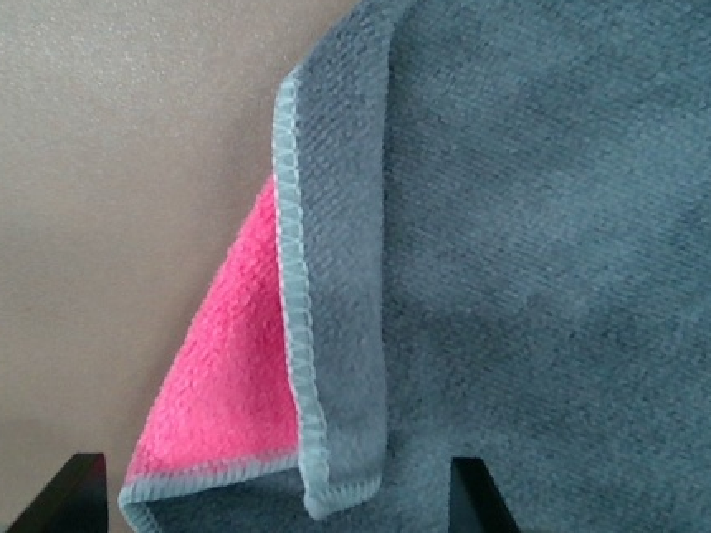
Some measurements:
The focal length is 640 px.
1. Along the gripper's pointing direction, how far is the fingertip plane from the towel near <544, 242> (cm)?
0.9 centimeters more.
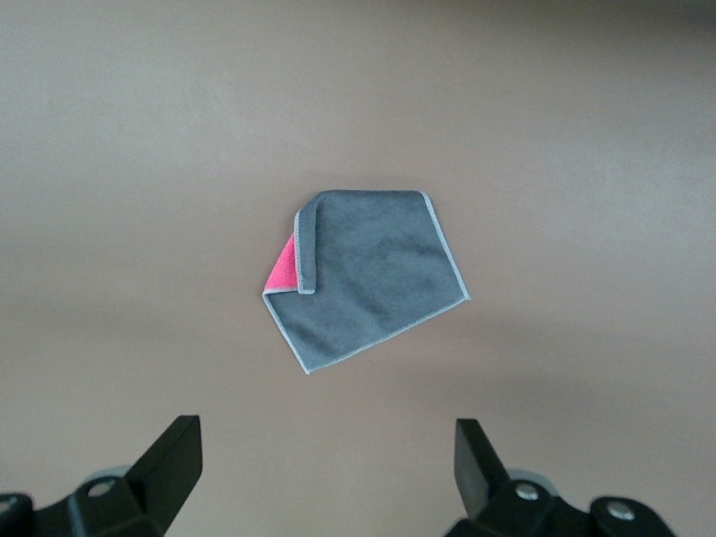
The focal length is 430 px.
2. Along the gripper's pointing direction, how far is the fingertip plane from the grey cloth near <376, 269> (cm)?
39.7 centimeters more.
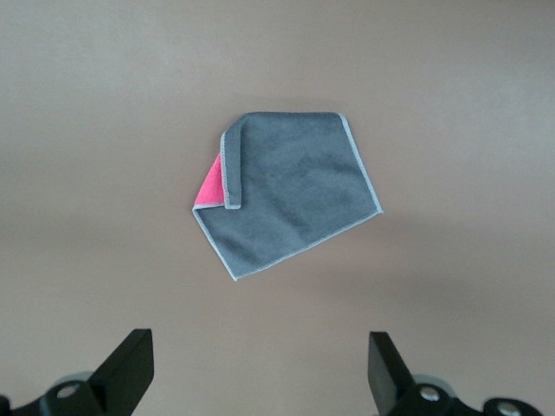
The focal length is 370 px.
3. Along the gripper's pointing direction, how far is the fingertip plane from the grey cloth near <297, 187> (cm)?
35.7 centimeters more.
